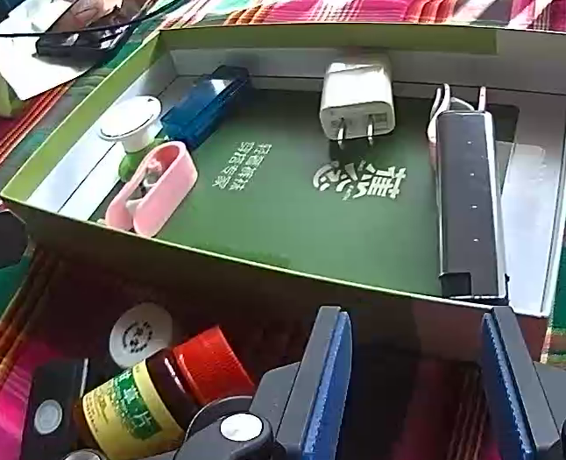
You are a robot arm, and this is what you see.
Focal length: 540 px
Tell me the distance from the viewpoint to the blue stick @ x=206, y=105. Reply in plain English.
That's 10.8 inches.
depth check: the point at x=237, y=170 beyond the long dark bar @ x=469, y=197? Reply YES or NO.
YES.
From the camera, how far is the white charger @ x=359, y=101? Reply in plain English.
The white charger @ x=359, y=101 sits about 9.1 inches away.
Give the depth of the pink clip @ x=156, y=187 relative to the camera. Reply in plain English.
It's about 9.2 inches away.
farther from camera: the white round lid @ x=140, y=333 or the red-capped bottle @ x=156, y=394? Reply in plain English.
The white round lid is deeper.
